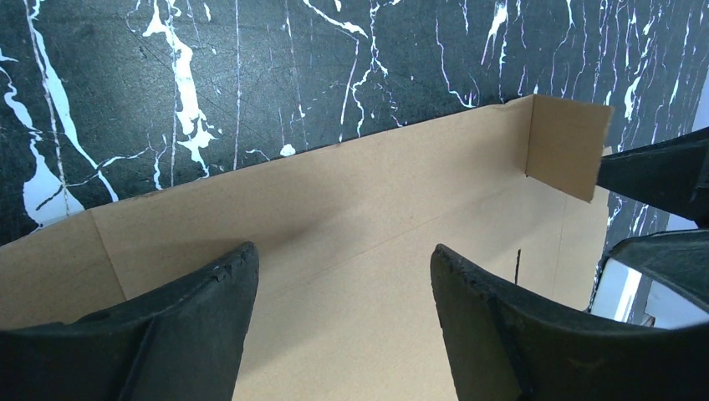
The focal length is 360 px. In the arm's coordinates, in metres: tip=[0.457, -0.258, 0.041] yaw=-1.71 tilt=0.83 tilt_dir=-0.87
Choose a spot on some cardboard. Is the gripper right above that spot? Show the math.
Cardboard: at (345, 209)
Where the gripper would land: (314, 231)
Offset right in the picture ~ 0.017 m
Offset up in the picture ~ 0.007 m
Picture right, in the arm's axes = (cos(yaw), sin(yaw)) = (cos(-1.71), sin(-1.71)) = (-0.139, -0.990)
Picture up, in the arm's axes = (-sin(yaw), cos(yaw)) = (0.990, -0.139)
Move = offset right * picture right + offset up * picture up = 0.017 * (-0.139, -0.990) + 0.007 * (0.990, -0.139) = (0.005, -0.018) m
Target = tip + move = (0.457, -0.258) + (0.005, -0.018) = (0.462, -0.276) m
Distance to move = sqrt(0.005**2 + (-0.018)**2) = 0.019 m
Lined up (within 0.02 m)? 0.019 < 0.02, so yes
